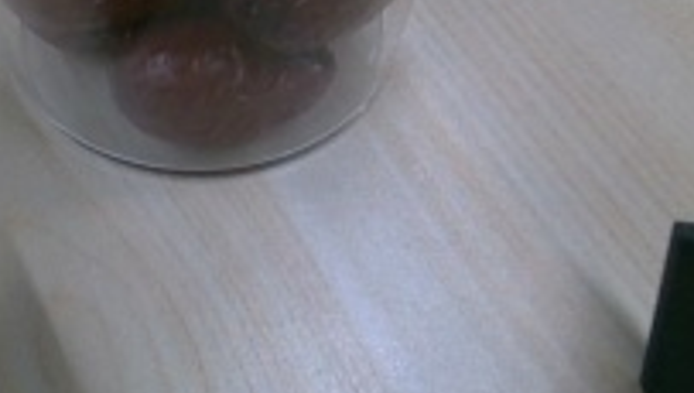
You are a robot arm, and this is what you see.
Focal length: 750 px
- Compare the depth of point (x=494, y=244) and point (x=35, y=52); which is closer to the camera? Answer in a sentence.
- Point (x=35, y=52) is in front.
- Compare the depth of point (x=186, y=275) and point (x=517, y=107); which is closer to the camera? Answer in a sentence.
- Point (x=186, y=275) is in front.
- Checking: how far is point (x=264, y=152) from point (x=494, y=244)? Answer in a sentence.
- It's about 35mm.
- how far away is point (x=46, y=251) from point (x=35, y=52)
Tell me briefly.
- About 27mm apart.
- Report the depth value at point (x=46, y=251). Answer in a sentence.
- Point (x=46, y=251) sits about 98mm away.
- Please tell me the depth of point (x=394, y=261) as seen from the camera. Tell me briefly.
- Roughly 106mm.
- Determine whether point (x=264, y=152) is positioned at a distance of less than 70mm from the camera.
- no
